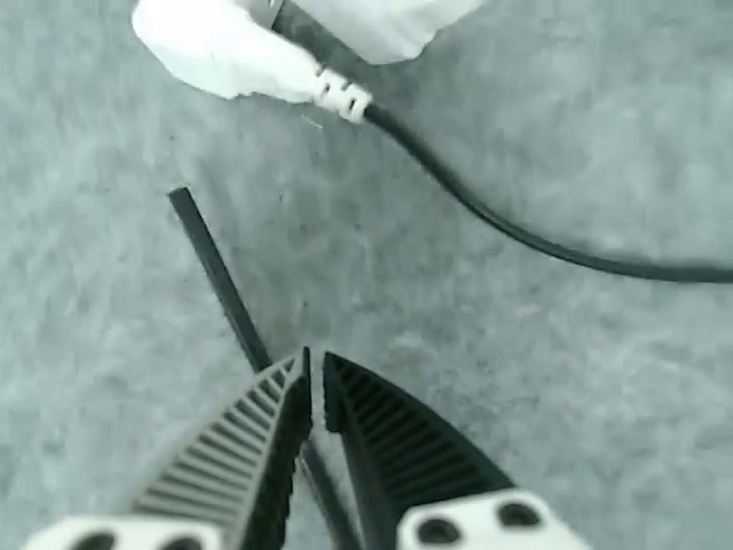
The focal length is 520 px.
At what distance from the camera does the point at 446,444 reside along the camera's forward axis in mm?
96

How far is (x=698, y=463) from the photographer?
0.16m

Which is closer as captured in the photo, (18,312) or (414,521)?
(414,521)

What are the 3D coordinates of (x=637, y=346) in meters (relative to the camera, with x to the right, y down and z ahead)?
(0.084, 0.021, 0.160)

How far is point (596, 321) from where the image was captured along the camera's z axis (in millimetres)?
160

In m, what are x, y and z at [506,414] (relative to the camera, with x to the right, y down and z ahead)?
(0.046, 0.044, 0.165)

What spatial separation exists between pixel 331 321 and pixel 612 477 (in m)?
0.10

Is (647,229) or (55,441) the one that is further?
(55,441)

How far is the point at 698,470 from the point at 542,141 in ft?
0.37

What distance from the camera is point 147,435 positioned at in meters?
0.18

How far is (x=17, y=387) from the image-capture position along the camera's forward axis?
185mm

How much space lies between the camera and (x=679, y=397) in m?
0.16

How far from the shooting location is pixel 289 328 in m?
0.17

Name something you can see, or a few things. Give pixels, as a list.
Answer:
- thin black cord (212, 262)
- white plug (229, 52)

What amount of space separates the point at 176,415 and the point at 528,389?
0.12m

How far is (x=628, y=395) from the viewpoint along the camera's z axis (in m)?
0.16

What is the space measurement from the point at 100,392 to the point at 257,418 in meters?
0.11

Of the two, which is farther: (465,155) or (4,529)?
(4,529)
